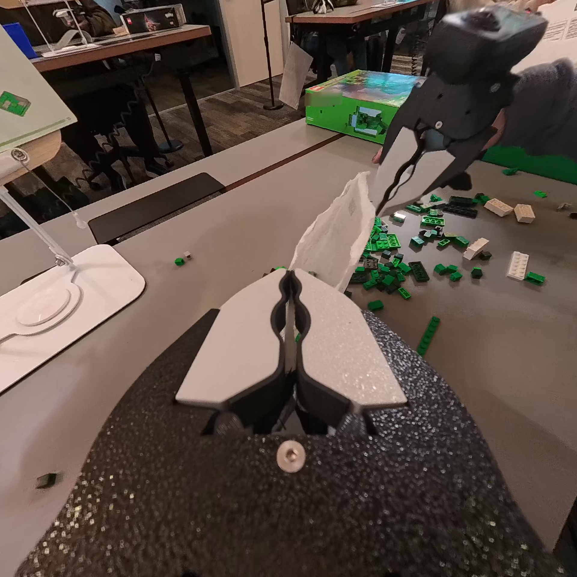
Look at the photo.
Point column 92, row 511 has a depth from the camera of 45 millimeters.
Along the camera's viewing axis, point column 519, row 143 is 263 millimeters out.
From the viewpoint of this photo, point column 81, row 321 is 317 millimeters away.
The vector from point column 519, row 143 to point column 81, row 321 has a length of 561 millimeters.
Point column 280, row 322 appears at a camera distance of 101 millimeters.
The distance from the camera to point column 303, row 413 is 233 millimeters.
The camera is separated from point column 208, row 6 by 2870 millimeters.
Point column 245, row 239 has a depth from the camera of 397 millimeters.
